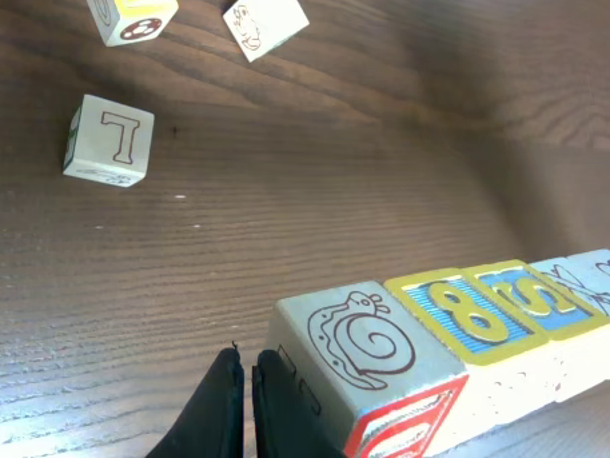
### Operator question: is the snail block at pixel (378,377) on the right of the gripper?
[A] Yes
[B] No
A

